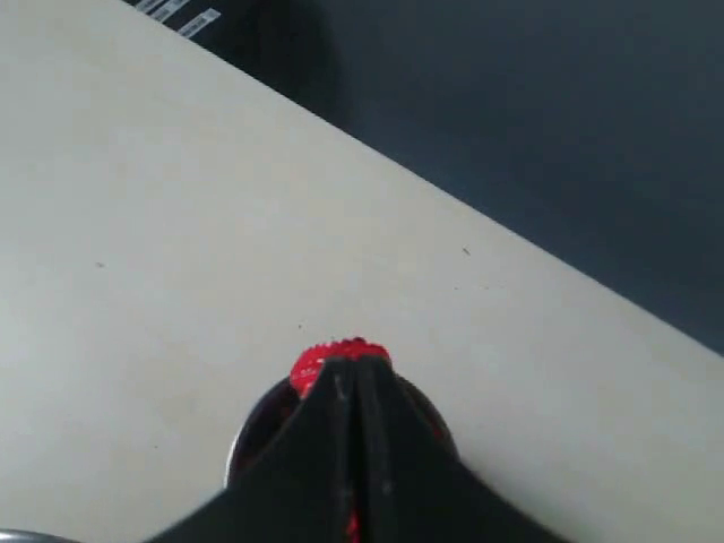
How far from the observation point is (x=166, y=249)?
26.9cm

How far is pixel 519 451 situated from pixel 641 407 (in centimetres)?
6.1

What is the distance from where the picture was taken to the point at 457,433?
0.236 metres

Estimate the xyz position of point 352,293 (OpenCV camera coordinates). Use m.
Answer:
(-0.004, 0.022, 0.265)

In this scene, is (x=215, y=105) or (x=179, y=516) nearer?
(x=179, y=516)

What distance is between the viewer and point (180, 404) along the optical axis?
0.233m

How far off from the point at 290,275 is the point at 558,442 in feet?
0.457

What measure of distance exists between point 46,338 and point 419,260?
171 mm

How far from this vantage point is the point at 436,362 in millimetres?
251

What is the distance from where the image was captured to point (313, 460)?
0.252 feet

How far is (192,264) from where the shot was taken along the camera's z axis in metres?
0.266

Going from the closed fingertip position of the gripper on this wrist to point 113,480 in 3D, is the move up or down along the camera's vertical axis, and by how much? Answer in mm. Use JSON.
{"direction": "down", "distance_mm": 58}

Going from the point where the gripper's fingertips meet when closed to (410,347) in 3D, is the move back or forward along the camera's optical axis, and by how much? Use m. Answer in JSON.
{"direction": "forward", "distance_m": 0.133}

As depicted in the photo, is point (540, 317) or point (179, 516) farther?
point (540, 317)

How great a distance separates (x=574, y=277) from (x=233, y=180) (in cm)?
18.0

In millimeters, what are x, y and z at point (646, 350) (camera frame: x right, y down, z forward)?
(134, 48, 262)

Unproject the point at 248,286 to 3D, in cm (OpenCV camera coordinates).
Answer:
(-5.2, 1.9, 26.2)

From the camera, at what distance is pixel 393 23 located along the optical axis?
24.52 inches

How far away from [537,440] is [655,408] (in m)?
0.057

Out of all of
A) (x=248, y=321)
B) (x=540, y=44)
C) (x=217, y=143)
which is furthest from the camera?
(x=540, y=44)

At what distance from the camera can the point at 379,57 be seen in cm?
66.9

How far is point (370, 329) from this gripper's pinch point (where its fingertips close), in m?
0.136

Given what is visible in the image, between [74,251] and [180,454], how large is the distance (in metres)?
0.110

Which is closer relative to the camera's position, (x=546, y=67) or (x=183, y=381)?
(x=183, y=381)

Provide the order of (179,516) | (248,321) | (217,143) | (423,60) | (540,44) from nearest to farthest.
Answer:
(179,516) < (248,321) < (217,143) < (540,44) < (423,60)

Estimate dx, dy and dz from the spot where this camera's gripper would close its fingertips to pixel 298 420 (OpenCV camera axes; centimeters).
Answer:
(-0.9, -0.5, -3.2)

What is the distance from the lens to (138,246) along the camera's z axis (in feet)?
0.881
